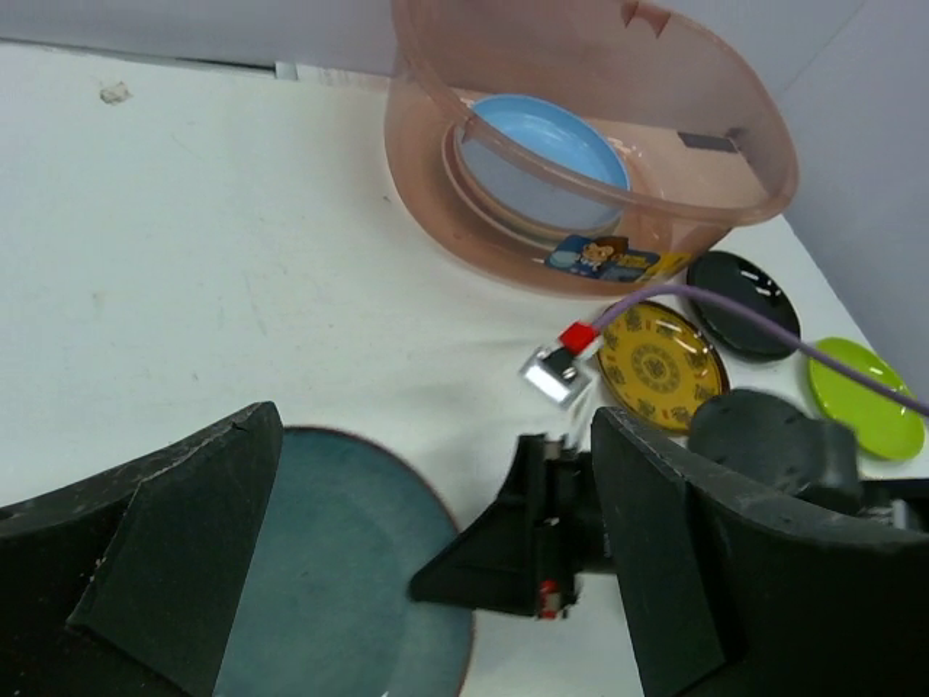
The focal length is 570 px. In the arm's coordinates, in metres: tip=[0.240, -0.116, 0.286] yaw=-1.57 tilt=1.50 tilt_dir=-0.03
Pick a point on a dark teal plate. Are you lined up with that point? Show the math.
Dark teal plate: at (327, 625)
Going straight down, the gripper lands at: (304, 603)
Gap right in the picture: about 0.015 m
Gap up in the picture: about -0.011 m
Picture right, in the arm's axes = (cos(yaw), sin(yaw)) = (cos(-1.57), sin(-1.57)) = (0.001, -1.000)
Picture up, in the arm's axes = (-sin(yaw), cos(yaw)) = (1.000, 0.001)
Move = gap right * picture right + gap up * picture up = 0.015 * (0.001, -1.000) + (-0.011) * (1.000, 0.001) = (-0.011, -0.015) m
Goal = tip + move = (0.240, -0.116) + (-0.011, -0.015) = (0.229, -0.131) m
Distance to move = sqrt((-0.011)^2 + (-0.015)^2) = 0.019 m
Lined up (within 0.02 m)? 0.019 < 0.02, so yes
